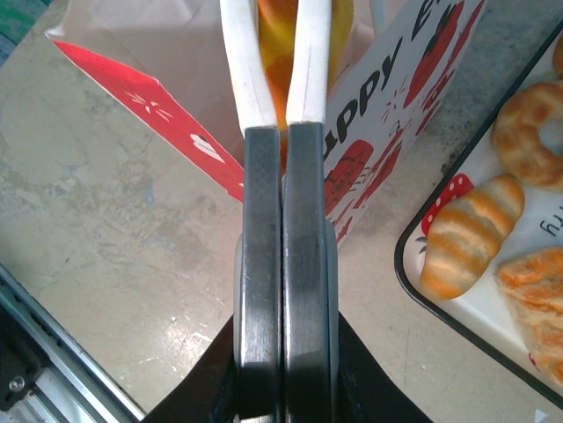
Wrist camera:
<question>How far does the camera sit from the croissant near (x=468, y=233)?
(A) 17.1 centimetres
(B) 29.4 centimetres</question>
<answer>(B) 29.4 centimetres</answer>
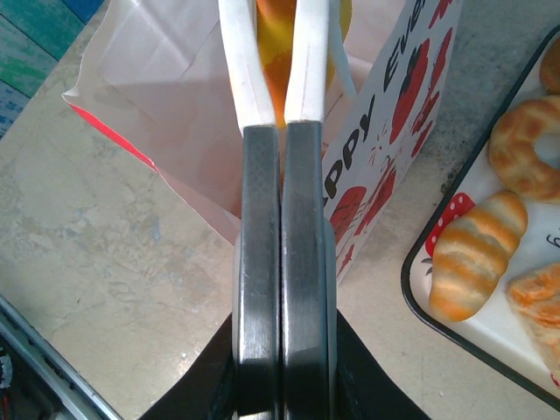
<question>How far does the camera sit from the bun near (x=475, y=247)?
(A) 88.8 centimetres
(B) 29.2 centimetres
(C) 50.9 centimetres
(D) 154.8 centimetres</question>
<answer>(B) 29.2 centimetres</answer>
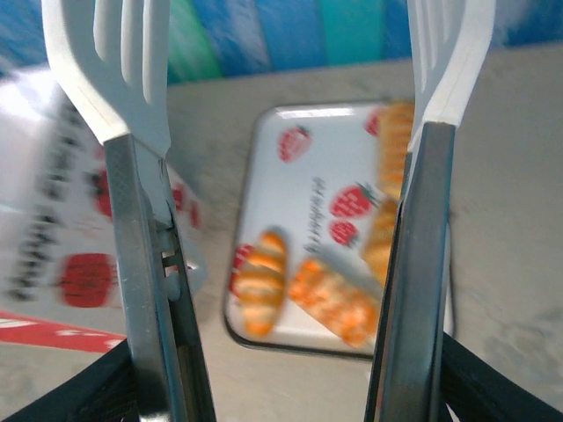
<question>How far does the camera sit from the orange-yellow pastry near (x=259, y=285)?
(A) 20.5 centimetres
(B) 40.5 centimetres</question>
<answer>(B) 40.5 centimetres</answer>
